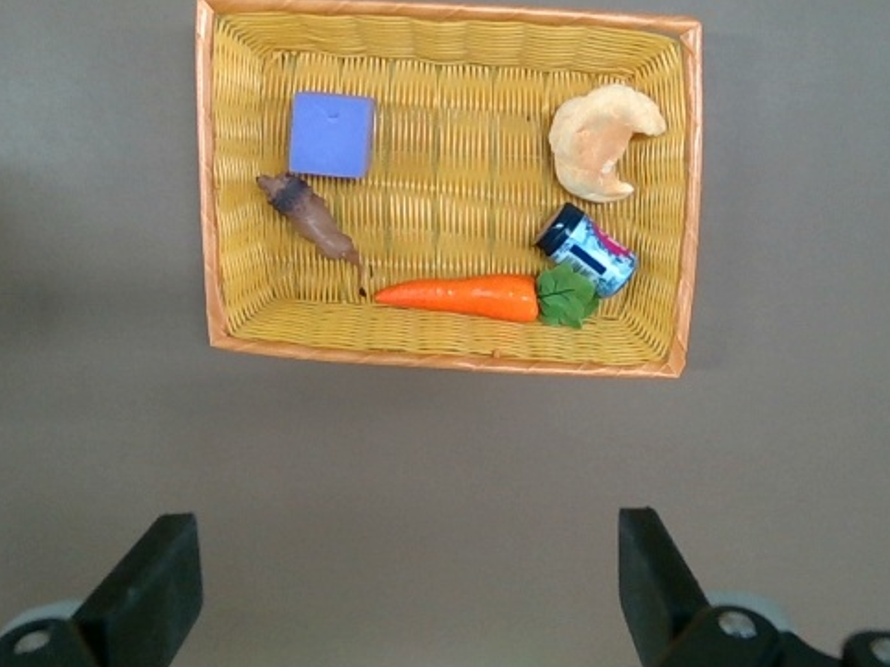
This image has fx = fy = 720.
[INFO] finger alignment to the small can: right by 0.11 metres / up by 0.03 metres
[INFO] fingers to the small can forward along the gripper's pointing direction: 0.43 metres
